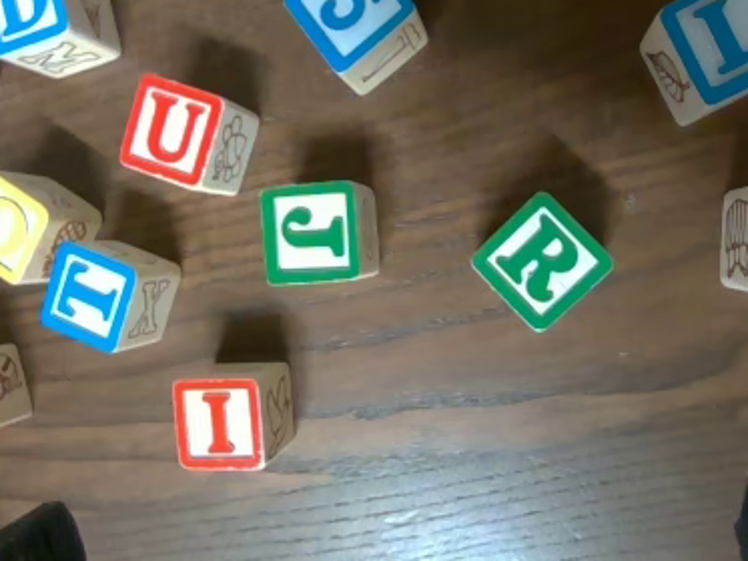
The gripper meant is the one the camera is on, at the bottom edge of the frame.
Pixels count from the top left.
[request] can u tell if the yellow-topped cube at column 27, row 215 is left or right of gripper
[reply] That's left.
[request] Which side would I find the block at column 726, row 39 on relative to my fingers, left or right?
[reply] I'm going with right.
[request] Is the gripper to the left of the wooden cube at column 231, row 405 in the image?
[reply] no
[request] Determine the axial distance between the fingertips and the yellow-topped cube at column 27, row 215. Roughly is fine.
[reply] About 5 inches along the axis.
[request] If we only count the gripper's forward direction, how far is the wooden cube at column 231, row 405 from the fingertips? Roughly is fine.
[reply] About 4 inches along the axis.
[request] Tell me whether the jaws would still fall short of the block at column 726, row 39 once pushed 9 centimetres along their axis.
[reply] yes
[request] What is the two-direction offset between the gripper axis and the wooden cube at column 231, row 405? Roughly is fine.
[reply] You'd move 2 inches to the left and 2 inches down.
